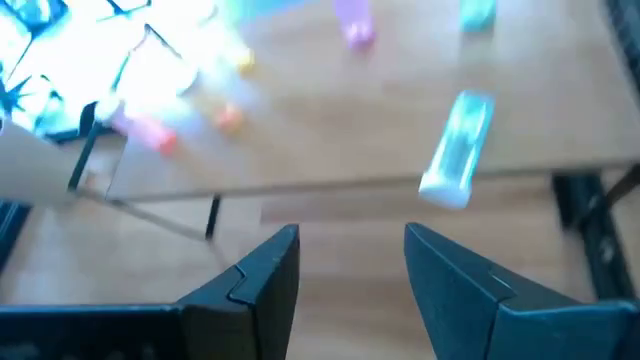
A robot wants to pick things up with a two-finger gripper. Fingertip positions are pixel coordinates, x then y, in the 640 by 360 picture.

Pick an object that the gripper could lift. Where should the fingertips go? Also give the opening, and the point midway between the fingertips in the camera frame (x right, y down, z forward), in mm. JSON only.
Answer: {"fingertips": [[425, 149], [494, 165]], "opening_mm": 40, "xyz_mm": [79, -14, 192]}

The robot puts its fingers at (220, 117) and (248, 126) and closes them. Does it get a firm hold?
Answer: Yes

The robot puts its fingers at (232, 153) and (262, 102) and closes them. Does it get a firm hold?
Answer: No

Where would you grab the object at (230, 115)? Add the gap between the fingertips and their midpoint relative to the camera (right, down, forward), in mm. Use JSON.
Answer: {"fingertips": [[213, 147], [250, 96]], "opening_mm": 56, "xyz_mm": [-82, -52, 281]}

